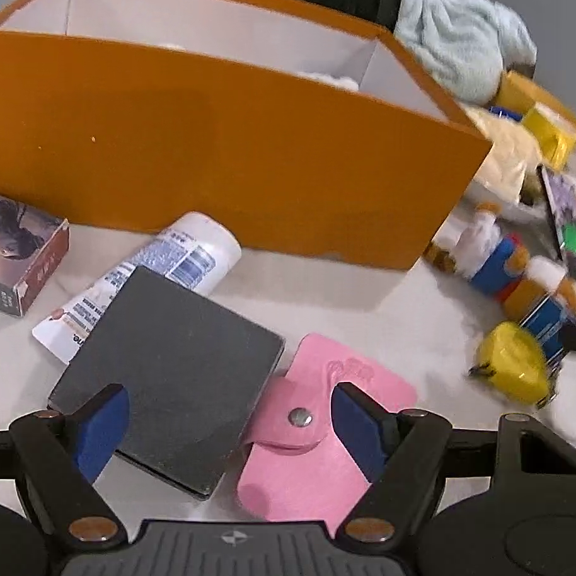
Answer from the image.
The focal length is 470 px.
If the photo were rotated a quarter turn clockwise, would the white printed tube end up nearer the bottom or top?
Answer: top
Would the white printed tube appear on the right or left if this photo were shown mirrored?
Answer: right
